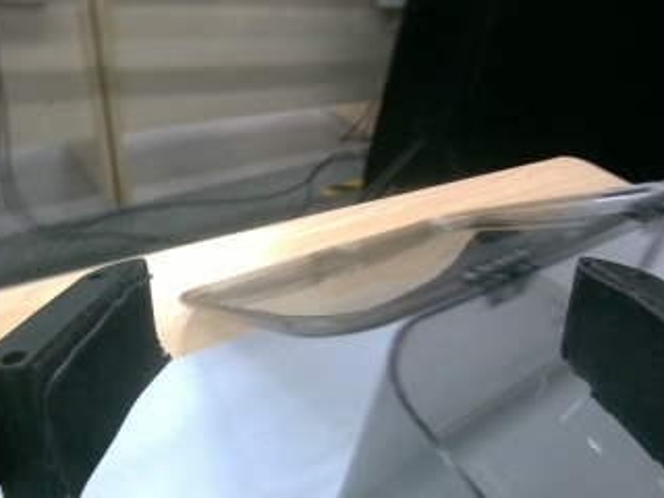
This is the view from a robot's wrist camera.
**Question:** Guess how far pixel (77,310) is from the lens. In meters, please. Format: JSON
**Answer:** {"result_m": 0.070}

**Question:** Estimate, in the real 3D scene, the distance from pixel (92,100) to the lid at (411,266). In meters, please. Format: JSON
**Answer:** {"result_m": 1.119}

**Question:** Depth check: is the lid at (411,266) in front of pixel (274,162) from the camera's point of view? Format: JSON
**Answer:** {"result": true}

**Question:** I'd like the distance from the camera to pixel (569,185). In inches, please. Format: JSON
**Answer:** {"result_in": 19.0}

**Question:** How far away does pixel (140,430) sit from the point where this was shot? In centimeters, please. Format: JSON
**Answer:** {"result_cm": 17.6}

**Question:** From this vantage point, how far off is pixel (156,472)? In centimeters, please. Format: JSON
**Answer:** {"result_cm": 16.6}

